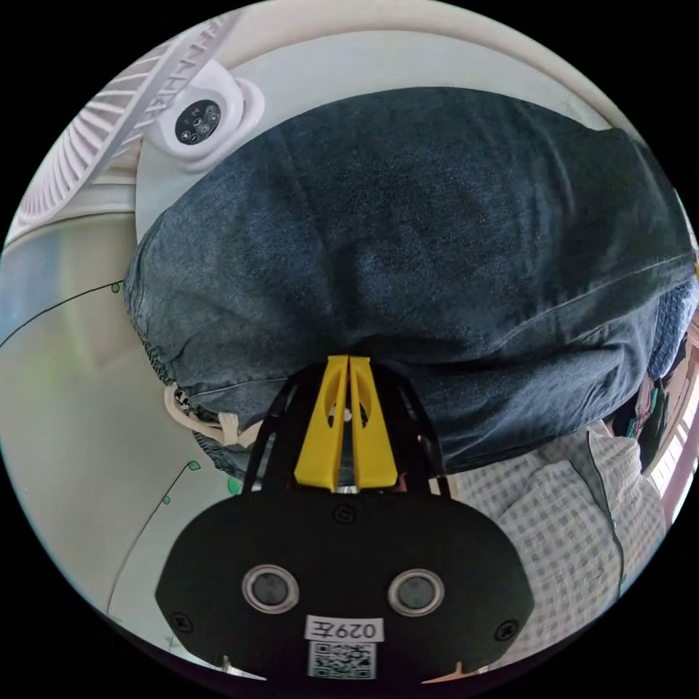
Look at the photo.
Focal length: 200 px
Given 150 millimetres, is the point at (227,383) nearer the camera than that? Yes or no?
No.
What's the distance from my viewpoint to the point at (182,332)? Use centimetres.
18.0 centimetres.
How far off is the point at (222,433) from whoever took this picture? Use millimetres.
237 millimetres.
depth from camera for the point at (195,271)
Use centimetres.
13.4 centimetres.
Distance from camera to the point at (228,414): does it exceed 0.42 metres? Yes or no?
No.
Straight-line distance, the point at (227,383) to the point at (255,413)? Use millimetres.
44 millimetres.
